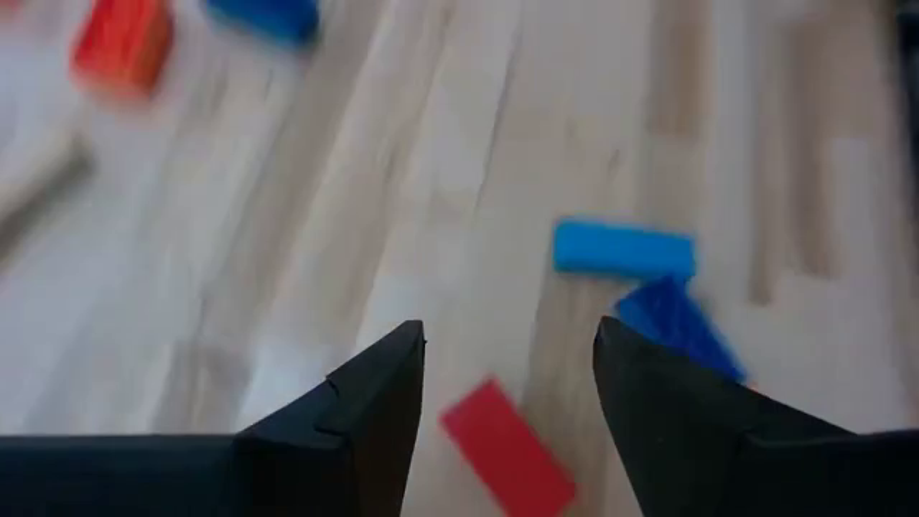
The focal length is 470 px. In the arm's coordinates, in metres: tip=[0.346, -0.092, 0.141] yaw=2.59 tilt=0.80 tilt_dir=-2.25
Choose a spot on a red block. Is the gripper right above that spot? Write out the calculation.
Red block: pixel (509, 453)
Where the gripper would land: (457, 407)
Error right in the image ≈ 0.022 m
Error up in the image ≈ -0.018 m
Image right, in the arm's axes = (cos(yaw), sin(yaw)) = (cos(2.59), sin(2.59)) = (-0.852, 0.524)
Image up, in the arm's axes = (-sin(yaw), cos(yaw)) = (-0.524, -0.852)
Move = error right × image right + error up × image up = 0.022 × (-0.852, 0.524) + (-0.018) × (-0.524, -0.852) = (-0.009, 0.027) m
New position = tip + move = (0.346, -0.092) + (-0.009, 0.027) = (0.337, -0.065) m
Length of the move = √((-0.009)² + 0.027²) = 0.028 m
Lined up (within 0.02 m)? 0.028 ≥ 0.02, so no
